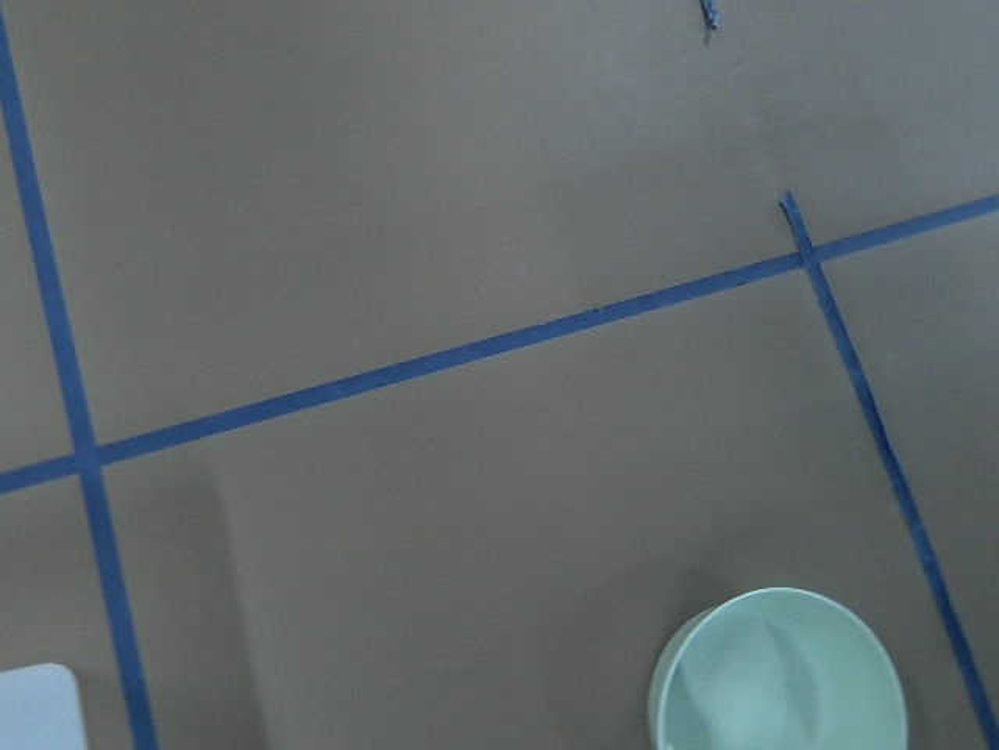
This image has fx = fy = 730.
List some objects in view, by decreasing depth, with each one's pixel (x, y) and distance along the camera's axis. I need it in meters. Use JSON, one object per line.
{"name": "light green cup", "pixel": [779, 667], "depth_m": 0.372}
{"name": "white plastic object", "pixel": [39, 703], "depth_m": 0.317}

